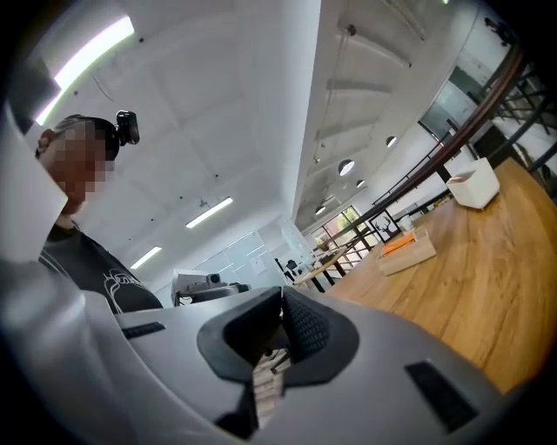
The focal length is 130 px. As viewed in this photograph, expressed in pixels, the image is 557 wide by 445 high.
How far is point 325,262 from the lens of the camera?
1.83 m

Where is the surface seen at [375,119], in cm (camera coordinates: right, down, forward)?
(392.5, -418.9, 381.5)

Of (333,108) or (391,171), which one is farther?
(391,171)

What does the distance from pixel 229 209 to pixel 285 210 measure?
184.9cm

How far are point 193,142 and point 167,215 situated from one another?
2.31 metres

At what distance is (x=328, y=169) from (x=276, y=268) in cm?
423.0

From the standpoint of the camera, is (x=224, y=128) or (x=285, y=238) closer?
(x=224, y=128)

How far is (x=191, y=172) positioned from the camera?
2687mm

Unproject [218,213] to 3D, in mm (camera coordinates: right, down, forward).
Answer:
(-1999, -280, 4108)

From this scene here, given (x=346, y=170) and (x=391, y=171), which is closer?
(x=346, y=170)

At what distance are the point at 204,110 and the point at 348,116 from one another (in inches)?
166.29

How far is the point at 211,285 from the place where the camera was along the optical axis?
0.22 meters

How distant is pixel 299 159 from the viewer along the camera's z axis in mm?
1933

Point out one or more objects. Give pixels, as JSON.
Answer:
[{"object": "tissue holder", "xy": [474, 184]}]

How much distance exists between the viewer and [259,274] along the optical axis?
3.59 m

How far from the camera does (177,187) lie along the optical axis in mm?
2757

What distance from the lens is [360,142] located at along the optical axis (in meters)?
4.67

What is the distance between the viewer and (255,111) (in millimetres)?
2176
